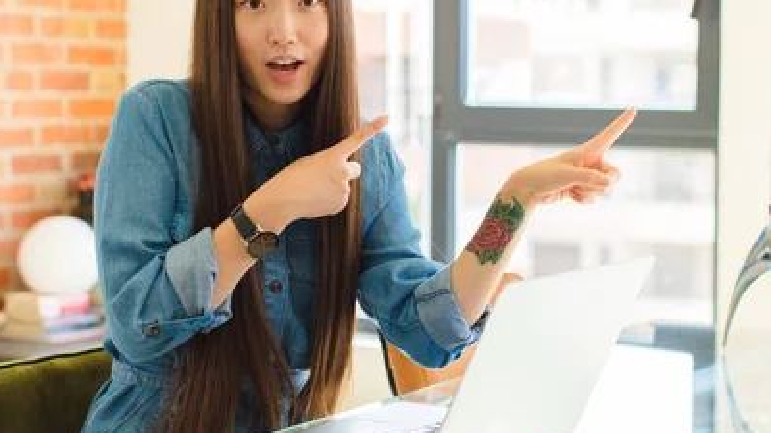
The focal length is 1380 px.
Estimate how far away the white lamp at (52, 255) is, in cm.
402.0
